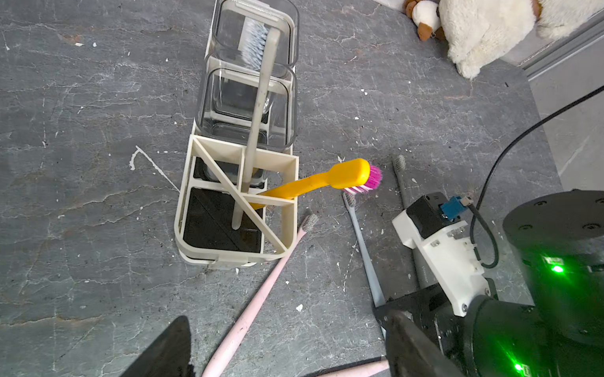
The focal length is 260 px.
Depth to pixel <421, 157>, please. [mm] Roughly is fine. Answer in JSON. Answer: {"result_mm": 425}
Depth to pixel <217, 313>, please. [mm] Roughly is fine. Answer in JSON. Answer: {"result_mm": 253}
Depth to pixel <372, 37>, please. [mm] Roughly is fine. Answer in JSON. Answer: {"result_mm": 468}
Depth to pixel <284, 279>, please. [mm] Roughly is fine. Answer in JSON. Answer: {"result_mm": 287}
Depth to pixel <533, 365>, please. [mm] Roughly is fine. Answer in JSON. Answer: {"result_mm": 188}
